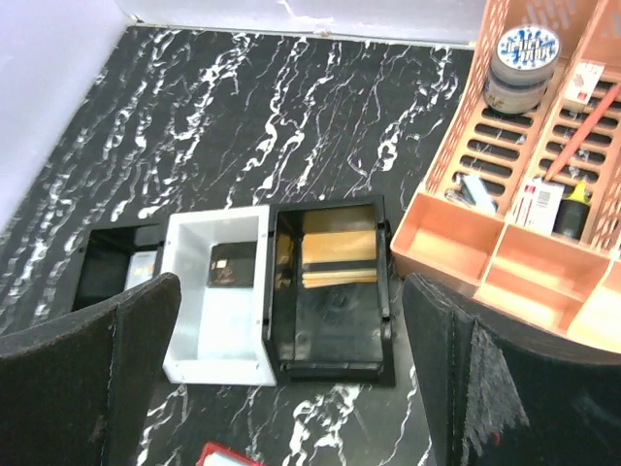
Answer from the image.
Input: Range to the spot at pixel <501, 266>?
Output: approx. 34.5 centimeters
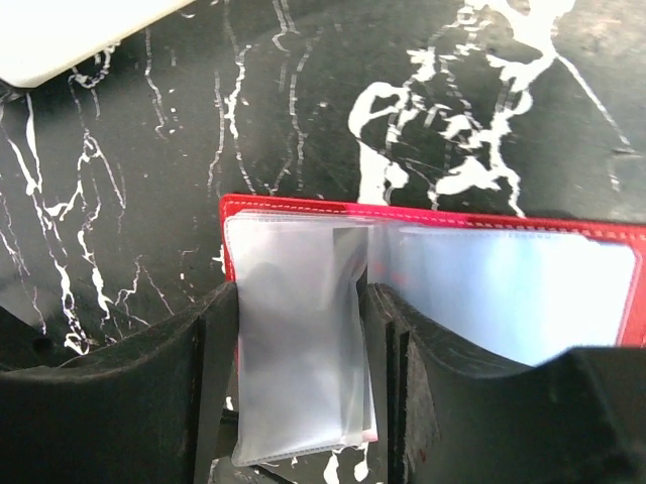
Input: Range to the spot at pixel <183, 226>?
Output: approx. 19.0 centimeters
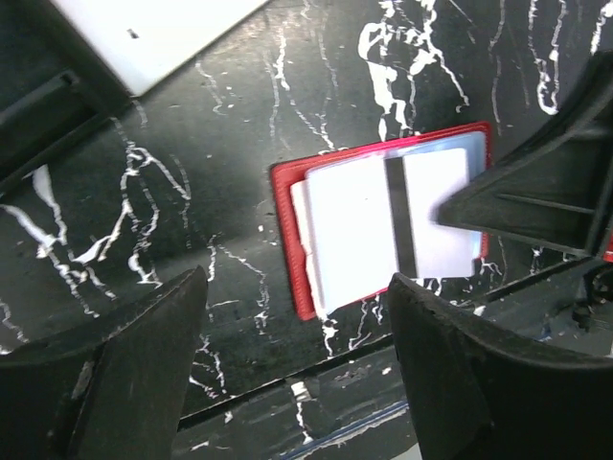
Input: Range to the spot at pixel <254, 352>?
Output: approx. 25.4 centimeters
